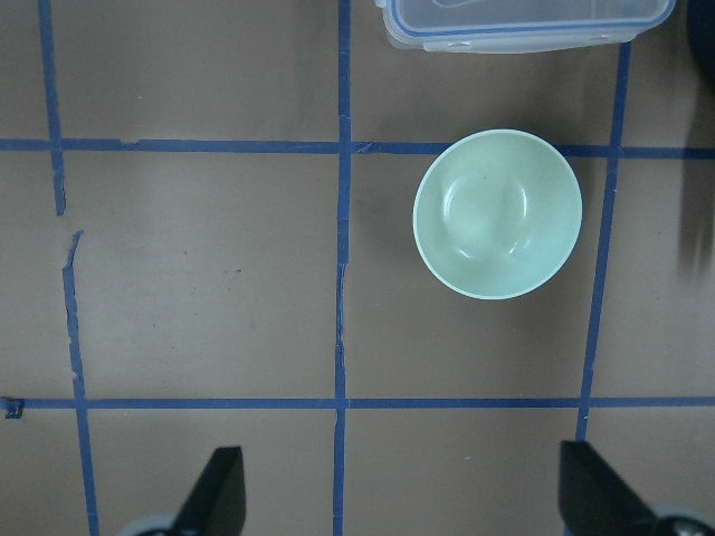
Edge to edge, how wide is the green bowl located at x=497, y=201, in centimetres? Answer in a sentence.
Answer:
The true width of the green bowl located at x=497, y=201 is 13.4 centimetres.
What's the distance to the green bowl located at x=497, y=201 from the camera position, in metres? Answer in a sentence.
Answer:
From the lens, the green bowl located at x=497, y=201 is about 0.462 metres away.
